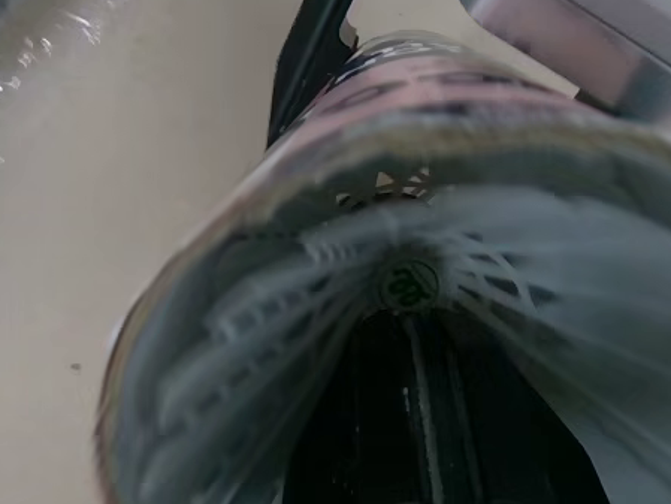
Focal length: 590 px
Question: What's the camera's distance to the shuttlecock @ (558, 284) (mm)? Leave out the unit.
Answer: 79

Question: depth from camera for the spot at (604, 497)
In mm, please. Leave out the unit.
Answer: 55

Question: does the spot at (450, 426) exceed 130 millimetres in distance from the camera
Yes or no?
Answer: No

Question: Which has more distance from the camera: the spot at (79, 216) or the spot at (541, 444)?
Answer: spot at (79, 216)

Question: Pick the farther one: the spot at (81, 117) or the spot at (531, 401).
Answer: spot at (81, 117)

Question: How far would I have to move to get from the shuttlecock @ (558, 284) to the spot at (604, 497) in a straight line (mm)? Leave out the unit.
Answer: 31

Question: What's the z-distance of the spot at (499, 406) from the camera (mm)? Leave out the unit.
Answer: 65

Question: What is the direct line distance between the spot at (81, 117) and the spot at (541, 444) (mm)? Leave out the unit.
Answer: 173

